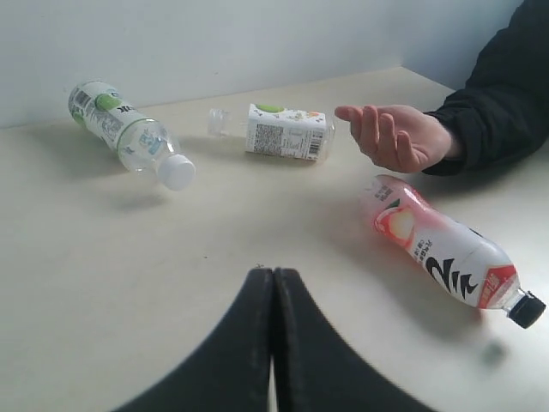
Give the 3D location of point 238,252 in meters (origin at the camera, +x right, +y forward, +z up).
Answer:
(-0.036, 0.446, -0.069)

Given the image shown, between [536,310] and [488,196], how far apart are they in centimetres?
25.7

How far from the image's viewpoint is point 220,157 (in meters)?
0.597

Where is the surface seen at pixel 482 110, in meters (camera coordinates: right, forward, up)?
(0.289, 0.588, 0.106)

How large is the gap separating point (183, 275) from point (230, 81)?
1.488 feet

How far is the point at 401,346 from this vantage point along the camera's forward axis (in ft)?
1.242

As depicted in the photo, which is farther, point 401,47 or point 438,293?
point 401,47

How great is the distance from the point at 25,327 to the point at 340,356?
0.353 metres

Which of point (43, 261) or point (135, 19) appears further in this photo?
point (135, 19)

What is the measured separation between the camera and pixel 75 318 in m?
0.358

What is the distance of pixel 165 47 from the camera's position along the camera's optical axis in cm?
65.9

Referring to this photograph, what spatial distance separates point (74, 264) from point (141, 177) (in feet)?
0.515

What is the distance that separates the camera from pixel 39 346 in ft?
1.095

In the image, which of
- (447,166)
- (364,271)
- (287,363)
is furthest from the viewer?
(447,166)

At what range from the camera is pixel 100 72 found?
0.621 meters

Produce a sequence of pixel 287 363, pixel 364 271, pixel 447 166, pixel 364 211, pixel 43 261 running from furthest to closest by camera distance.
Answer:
pixel 447 166, pixel 364 211, pixel 364 271, pixel 43 261, pixel 287 363

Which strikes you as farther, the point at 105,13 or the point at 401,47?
the point at 401,47

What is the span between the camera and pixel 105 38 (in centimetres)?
59.9

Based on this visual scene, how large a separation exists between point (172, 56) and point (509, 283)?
0.556 metres

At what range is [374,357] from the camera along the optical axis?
0.366 meters

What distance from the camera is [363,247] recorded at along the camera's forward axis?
18.87 inches

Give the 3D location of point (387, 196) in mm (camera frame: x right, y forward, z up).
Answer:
(127, 469, -10)

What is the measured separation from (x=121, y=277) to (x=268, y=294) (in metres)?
0.337
